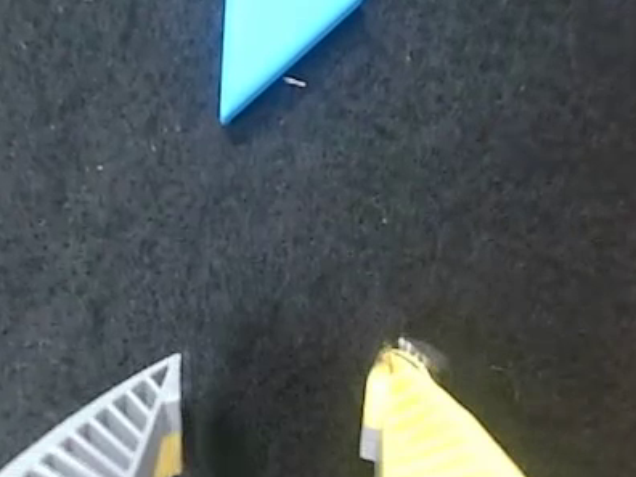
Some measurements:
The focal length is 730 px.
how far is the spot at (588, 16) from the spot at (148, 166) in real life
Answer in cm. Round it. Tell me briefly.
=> 9 cm
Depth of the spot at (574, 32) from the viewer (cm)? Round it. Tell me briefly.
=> Around 14 cm.
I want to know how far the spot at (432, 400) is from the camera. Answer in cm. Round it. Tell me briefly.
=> It's roughly 11 cm from the lens.
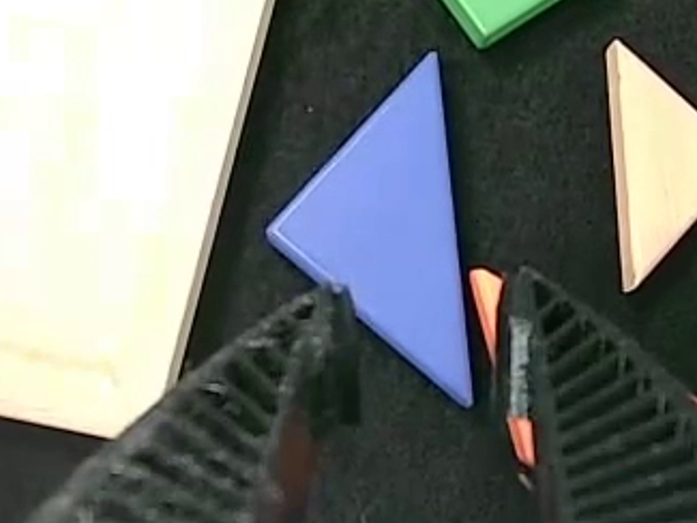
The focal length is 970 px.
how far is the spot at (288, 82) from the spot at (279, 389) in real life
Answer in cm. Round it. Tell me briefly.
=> 9 cm
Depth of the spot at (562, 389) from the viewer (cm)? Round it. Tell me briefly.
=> Around 11 cm.
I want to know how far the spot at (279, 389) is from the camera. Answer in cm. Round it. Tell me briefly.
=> It's roughly 11 cm from the lens.
